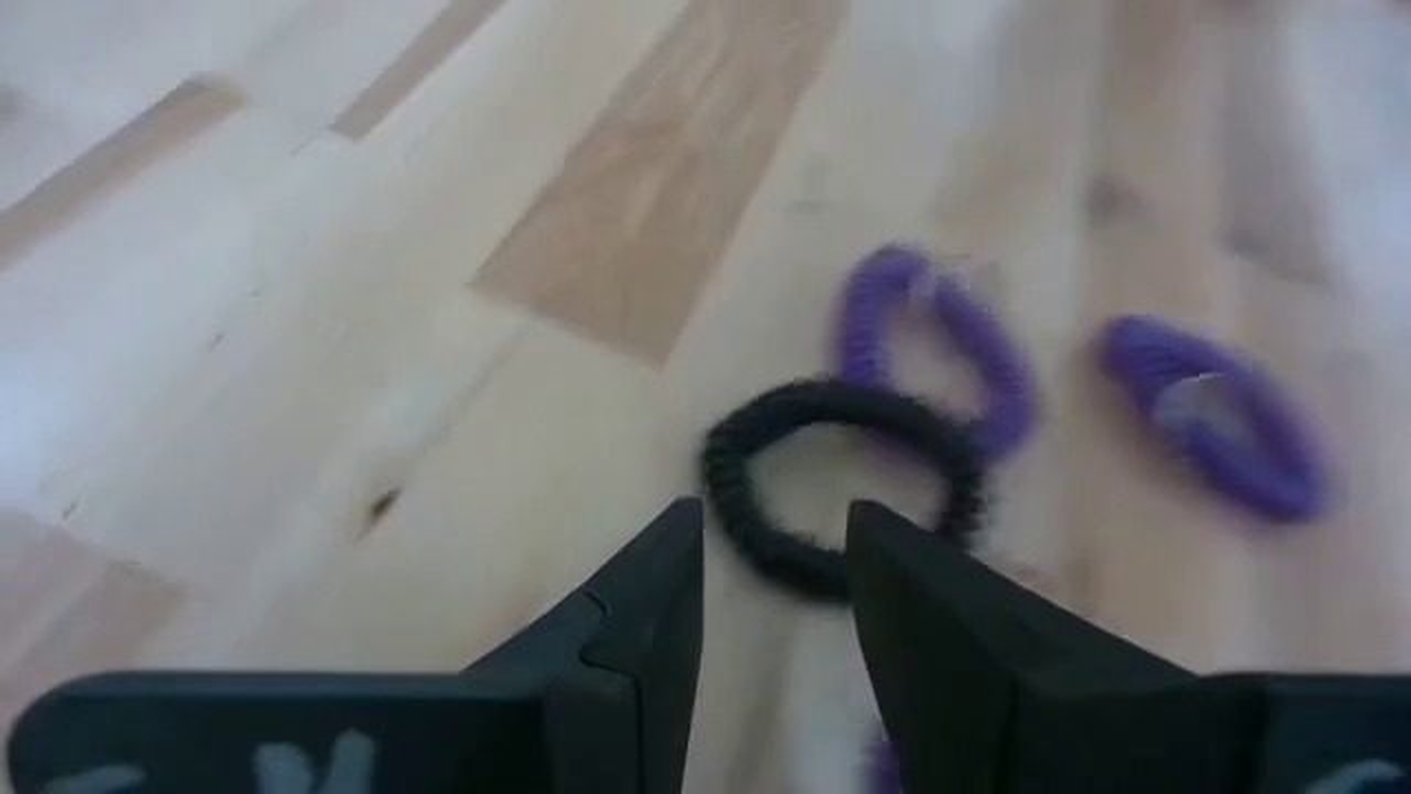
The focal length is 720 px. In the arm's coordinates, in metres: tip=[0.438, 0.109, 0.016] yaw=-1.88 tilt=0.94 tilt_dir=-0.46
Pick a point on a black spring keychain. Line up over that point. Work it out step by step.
Black spring keychain: pixel (805, 565)
Going straight down, the gripper lands at: (732, 581)
Error right in the image ≈ 0.012 m
Error up in the image ≈ 0.002 m
Image right, in the arm's axes = (cos(yaw), sin(yaw)) = (cos(-1.88), sin(-1.88)) = (-0.304, -0.953)
Image up, in the arm's axes = (-sin(yaw), cos(yaw)) = (0.953, -0.304)
Move = error right × image right + error up × image up = 0.012 × (-0.304, -0.953) + 0.002 × (0.953, -0.304) = (-0.002, -0.012) m
New position = tip + move = (0.438, 0.109) + (-0.002, -0.012) = (0.436, 0.097) m
Distance to move = √((-0.002)² + (-0.012)²) = 0.012 m
Lined up before the move (within 0.02 m)? 0.012 < 0.02, so yes
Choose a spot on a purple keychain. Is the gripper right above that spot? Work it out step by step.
Purple keychain: pixel (1187, 382)
Going straight down, the gripper lands at: (732, 581)
Error right in the image ≈ 0.111 m
Error up in the image ≈ 0.053 m
Image right, in the arm's axes = (cos(yaw), sin(yaw)) = (cos(-1.88), sin(-1.88)) = (-0.304, -0.953)
Image up, in the arm's axes = (-sin(yaw), cos(yaw)) = (0.953, -0.304)
Move = error right × image right + error up × image up = 0.111 × (-0.304, -0.953) + 0.053 × (0.953, -0.304) = (0.017, -0.122) m
New position = tip + move = (0.438, 0.109) + (0.017, -0.122) = (0.455, -0.013) m
Distance to move = √(0.017² + (-0.122)²) = 0.123 m
Lined up (within 0.02 m)? 0.123 ≥ 0.02, so no
